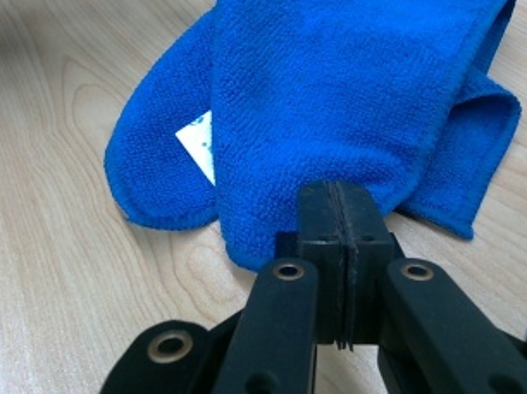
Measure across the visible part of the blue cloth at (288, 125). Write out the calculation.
Physical size ≈ 15.4 cm
Opposite edges: (116, 125), (515, 125)
Size in the image = 515 − 116 = 399 px
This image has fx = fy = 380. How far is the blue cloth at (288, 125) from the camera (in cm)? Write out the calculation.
Distance from the camera = focal length × physical size / size in the image = 380 × 15.4 / 399 = 14.7 cm
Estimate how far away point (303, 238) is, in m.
0.079
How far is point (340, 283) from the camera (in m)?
0.080
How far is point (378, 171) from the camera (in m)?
0.121
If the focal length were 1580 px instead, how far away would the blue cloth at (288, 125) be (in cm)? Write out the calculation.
Distance from the camera = focal length × physical size / size in the image = 1580 × 15.4 / 399 = 61.0 cm
